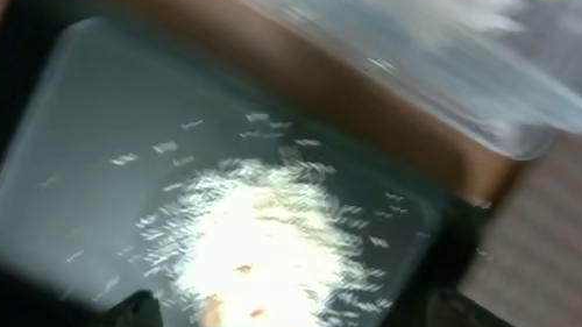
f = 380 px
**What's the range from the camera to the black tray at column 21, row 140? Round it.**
roughly 0.22 m

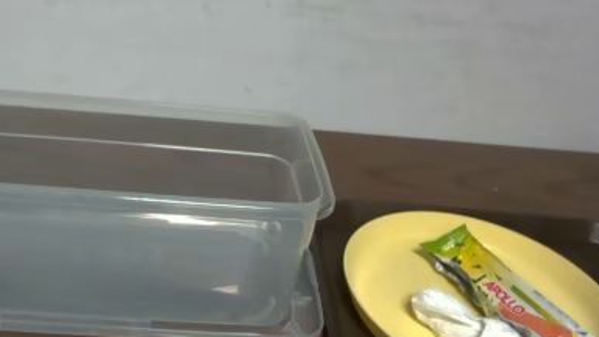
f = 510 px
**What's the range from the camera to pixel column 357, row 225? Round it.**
roughly 0.44 m

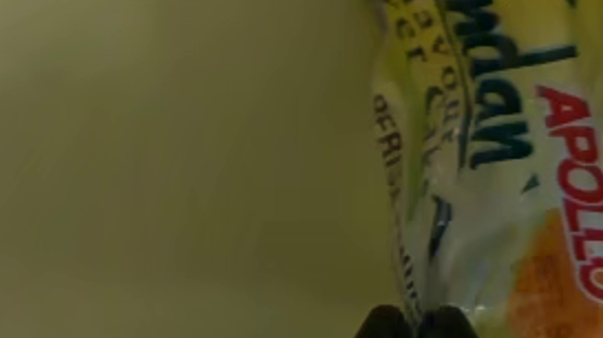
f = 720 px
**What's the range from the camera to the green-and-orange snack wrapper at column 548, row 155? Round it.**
roughly 0.09 m

